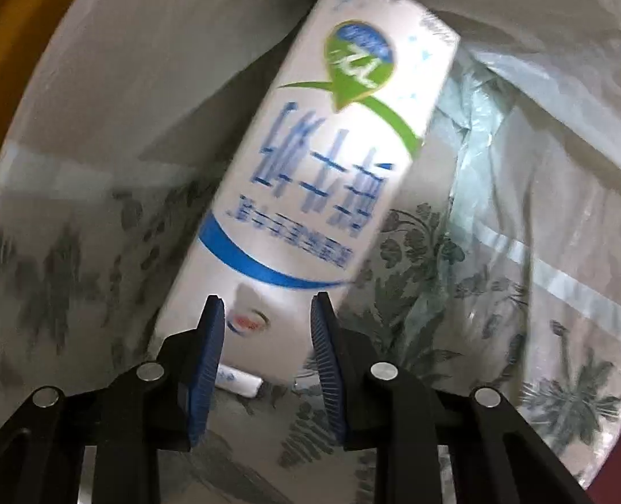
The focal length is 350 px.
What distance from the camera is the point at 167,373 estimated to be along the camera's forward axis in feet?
0.25

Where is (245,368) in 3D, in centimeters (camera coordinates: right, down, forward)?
(-2.4, 4.5, 12.9)

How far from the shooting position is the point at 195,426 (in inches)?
2.77

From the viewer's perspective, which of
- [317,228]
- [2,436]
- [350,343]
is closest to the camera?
[2,436]

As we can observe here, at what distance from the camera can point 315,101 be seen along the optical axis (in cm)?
10.7

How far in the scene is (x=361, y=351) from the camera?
0.09 meters

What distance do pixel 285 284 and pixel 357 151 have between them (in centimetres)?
5.1

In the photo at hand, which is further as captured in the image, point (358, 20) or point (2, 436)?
point (358, 20)

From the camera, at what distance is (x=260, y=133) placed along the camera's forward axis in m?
0.11

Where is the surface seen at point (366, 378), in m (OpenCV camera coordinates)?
(0.014, 0.030, 0.080)

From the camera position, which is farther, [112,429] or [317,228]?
[317,228]

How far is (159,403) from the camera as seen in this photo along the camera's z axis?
0.232 ft

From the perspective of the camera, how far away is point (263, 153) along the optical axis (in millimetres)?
109

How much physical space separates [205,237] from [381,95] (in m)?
0.08

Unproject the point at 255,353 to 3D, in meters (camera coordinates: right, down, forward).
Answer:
(-0.020, 0.038, 0.127)

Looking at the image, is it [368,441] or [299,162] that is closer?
[368,441]

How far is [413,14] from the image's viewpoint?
10.5 centimetres

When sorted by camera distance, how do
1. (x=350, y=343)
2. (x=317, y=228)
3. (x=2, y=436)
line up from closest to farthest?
(x=2, y=436)
(x=350, y=343)
(x=317, y=228)

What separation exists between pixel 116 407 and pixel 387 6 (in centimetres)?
14.6

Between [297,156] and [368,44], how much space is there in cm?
4.8

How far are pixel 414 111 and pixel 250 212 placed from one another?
68 millimetres

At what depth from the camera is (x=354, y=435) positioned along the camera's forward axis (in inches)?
2.75

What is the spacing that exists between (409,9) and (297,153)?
2.82 inches
